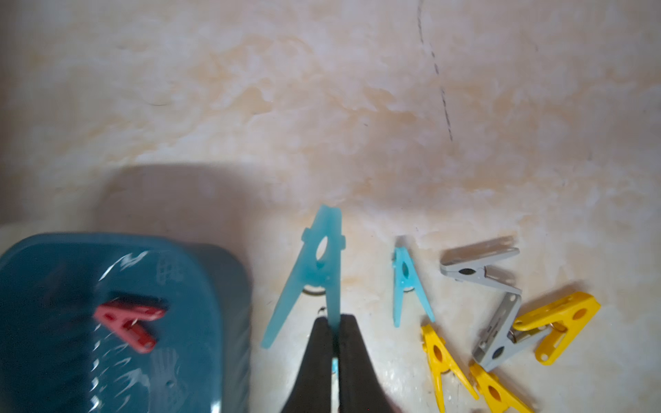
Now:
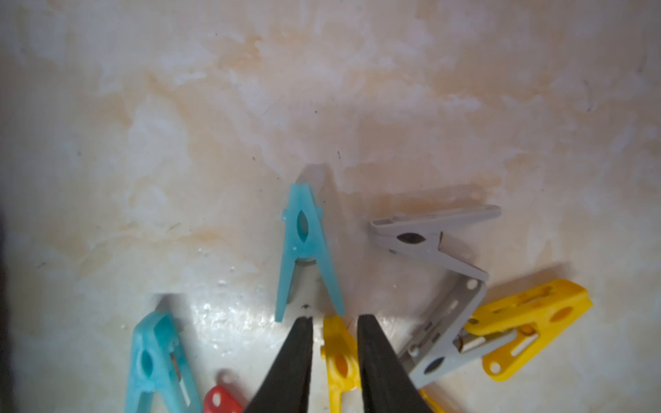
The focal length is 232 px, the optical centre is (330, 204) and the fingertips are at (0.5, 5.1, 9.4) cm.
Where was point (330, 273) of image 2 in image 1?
[423, 296]
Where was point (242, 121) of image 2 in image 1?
[365, 218]
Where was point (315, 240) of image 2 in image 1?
[413, 277]
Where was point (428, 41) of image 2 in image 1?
[456, 165]
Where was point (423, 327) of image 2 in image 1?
[486, 330]
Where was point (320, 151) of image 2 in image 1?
[406, 228]
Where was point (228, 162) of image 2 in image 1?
[359, 239]
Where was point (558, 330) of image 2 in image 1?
[580, 326]
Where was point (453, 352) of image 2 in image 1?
[509, 343]
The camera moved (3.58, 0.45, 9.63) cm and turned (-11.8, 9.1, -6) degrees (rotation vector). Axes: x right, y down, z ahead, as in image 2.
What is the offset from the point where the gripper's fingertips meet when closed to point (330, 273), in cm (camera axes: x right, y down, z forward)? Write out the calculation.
Match in image 1: (423, 296)
Lens distortion: small
Corrected for the turn = (423, 296) rotated by (11.8, -9.1, 6) degrees = (372, 248)
Disparity in x = 372 - 330 = 42 px
Pixels from centre = 372 - 330 = 42 px
Depth = (focal length * move right - pixels from centre * move ahead) / disparity = (232 * 3.58 - 42 * 9.63) / 42 = (830.56 - 404.46) / 42 = 426.1 / 42 = 10.1 cm
Right of the camera ~ 0.0 cm
Down from the camera ~ 2.8 cm
From the fingertips = (right, down, depth) - fingertips = (0.0, 2.8, 10.1) - (0.5, 5.1, 9.4) = (-0.5, -2.3, 0.7) cm
Is that point where the fingertips would close? no
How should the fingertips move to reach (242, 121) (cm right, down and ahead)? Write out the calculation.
Match in image 1: (365, 218)
Lens distortion: small
Corrected for the turn = (365, 218) rotated by (11.8, -9.1, 6) degrees = (329, 172)
Disparity in x = 329 - 242 = 87 px
Pixels from centre = 329 - 330 = -1 px
Depth = (focal length * move right - pixels from centre * move ahead) / disparity = (232 * 3.58 - (-1) * 9.63) / 87 = (830.56 - (-9.63)) / 87 = 840.19 / 87 = 9.7 cm
Right of the camera ~ -3.7 cm
Down from the camera ~ -3.2 cm
From the fingertips = (right, down, depth) - fingertips = (-3.7, -3.2, 9.7) - (0.5, 5.1, 9.4) = (-4.2, -8.3, 0.3) cm
Is that point where the fingertips would close? no
